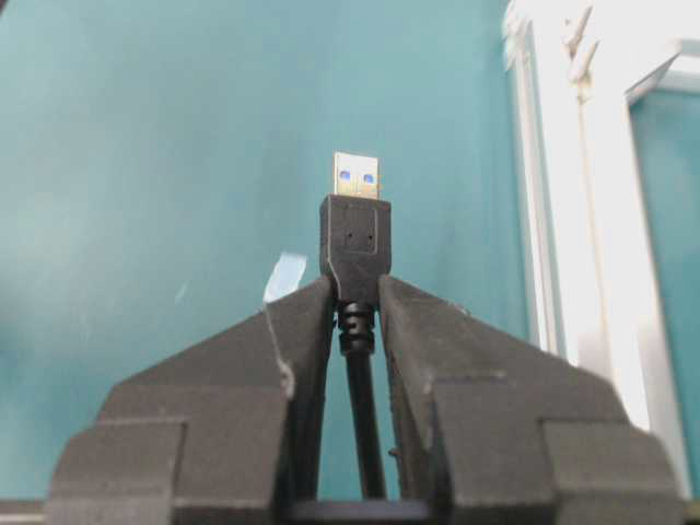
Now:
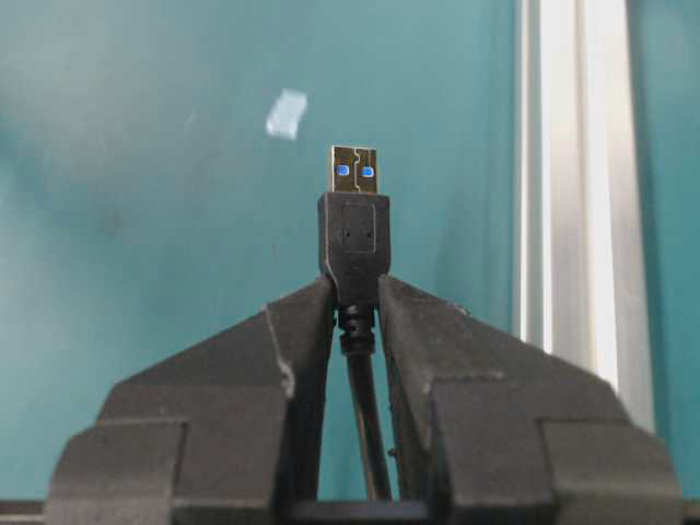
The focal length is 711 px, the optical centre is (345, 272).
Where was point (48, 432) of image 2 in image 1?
out of view
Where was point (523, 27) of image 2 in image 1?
[531, 175]
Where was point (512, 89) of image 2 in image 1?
[524, 240]
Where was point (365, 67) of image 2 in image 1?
hidden
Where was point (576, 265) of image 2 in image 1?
hidden
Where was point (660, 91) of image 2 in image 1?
[676, 237]
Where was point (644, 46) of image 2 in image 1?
[655, 188]
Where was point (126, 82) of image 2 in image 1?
[109, 246]
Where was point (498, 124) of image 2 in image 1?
[512, 280]
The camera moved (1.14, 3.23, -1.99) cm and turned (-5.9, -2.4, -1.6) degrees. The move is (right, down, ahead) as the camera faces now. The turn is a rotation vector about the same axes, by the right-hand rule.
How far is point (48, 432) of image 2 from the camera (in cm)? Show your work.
Match in image 1: out of view, so can't triangulate
Depth ≈ 19.8 cm
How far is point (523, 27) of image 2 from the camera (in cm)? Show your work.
Match in image 1: (531, 175)
Lens distortion: small
With the camera's turn undone = (531, 175) rotated by (5.9, 2.4, 1.6) degrees = (571, 103)
Shift in y = 103 - 27 = 76 px
Pixels from centre = 103 - 272 = -169 px
Depth = (focal length × move down - pixels from centre × move ahead) / shift = (711 × 3.23 - (-169) × (-1.99)) / 76 = (2296.53 - 336.31) / 76 = 1960.22 / 76 = 25.8 cm
